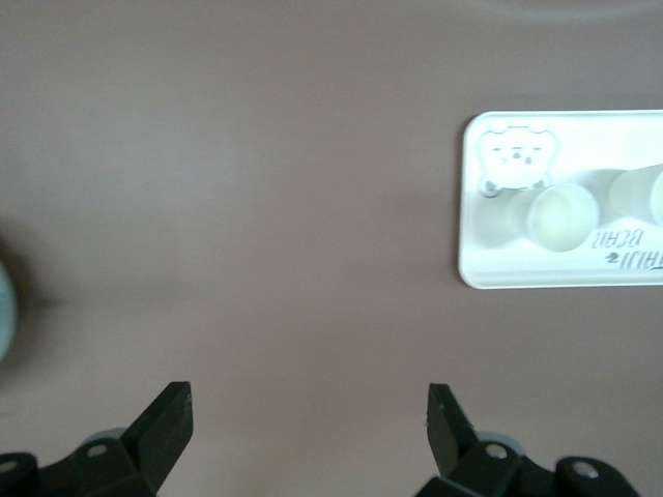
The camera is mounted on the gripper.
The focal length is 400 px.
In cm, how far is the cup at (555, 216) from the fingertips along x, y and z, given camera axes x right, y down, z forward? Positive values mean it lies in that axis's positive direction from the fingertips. [26.0, -10.3, 28.6]
